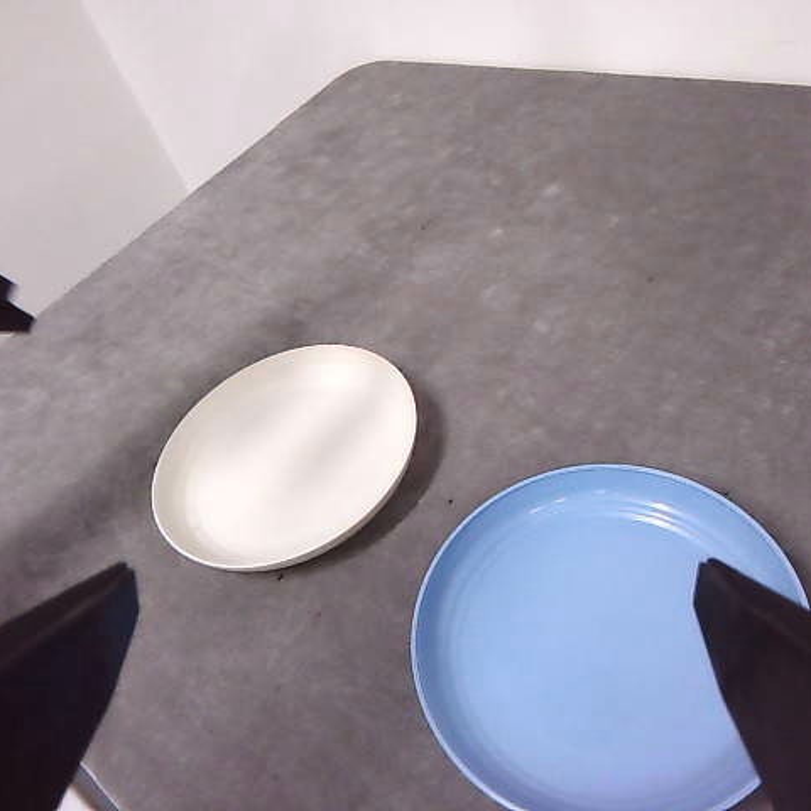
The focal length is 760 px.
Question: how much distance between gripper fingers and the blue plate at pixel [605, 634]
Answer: 316 millimetres

